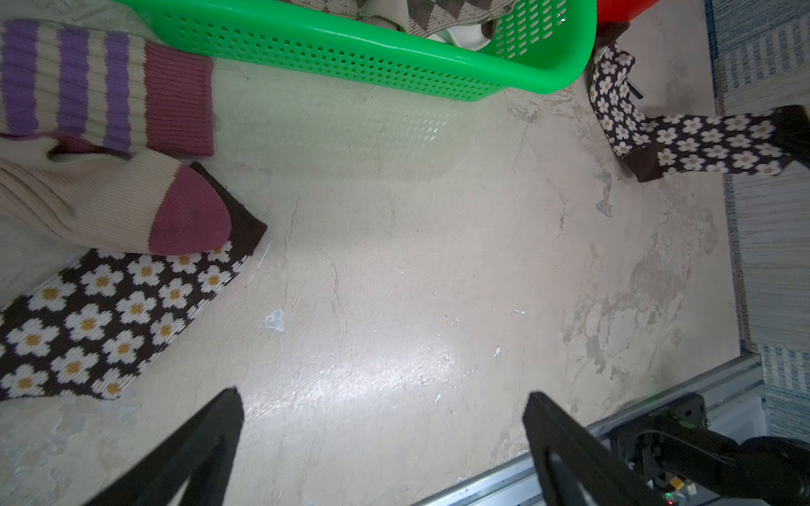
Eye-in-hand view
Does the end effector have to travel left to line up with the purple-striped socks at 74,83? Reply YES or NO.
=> YES
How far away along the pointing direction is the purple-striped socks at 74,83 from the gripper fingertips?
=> It's 0.140 m.
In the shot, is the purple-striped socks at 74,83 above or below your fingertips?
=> The purple-striped socks at 74,83 appears above the fingertips in the shot.
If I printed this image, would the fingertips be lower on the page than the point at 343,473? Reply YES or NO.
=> NO.
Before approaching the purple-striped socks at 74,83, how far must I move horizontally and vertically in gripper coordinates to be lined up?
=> You'd move 0.200 m left and 0.094 m up.
